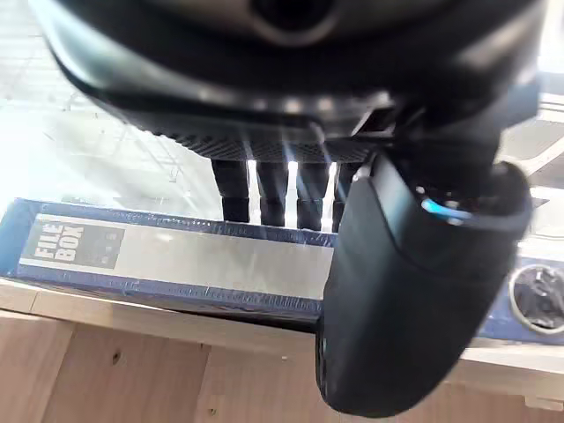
At what distance from the camera does the surface at column 452, row 257 appear (cm)? Leave out the unit. -> 4
Is the distance from the camera to the surface at column 272, row 248 greater than the distance to the surface at column 153, row 170? True or false? -> false
What depth would a depth sensor at the camera report for the surface at column 27, row 204 (cm)? Leave out the unit. -> 12
What's the length of the vector from the surface at column 285, row 338 to the surface at column 145, row 293 (cm)? Leave out the unit. -> 7
Tell me if the surface at column 285, row 338 is nearer to the camera than 20cm. True or false? -> true
Could you estimate how far the surface at column 145, row 293 is from the camera (cm)? Leave out the unit. -> 10
Tell me how far into the scene the surface at column 82, row 273 sits, measured from the camera. Give it in cm. Leave out the unit. -> 11
